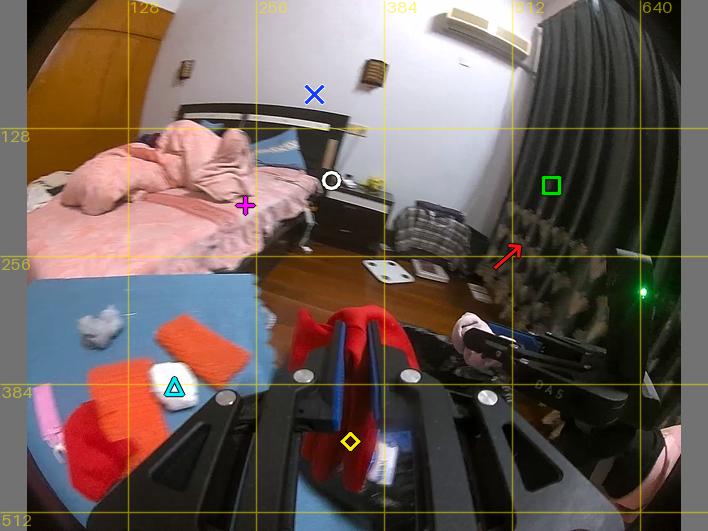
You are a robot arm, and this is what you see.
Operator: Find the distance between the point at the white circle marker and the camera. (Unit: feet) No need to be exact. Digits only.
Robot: 6
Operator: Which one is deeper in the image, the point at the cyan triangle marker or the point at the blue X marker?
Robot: point at the blue X marker
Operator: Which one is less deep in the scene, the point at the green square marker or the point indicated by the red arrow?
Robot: point at the green square marker
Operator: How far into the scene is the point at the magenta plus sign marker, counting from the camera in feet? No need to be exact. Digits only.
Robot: 3
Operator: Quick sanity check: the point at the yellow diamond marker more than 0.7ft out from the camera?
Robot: No.
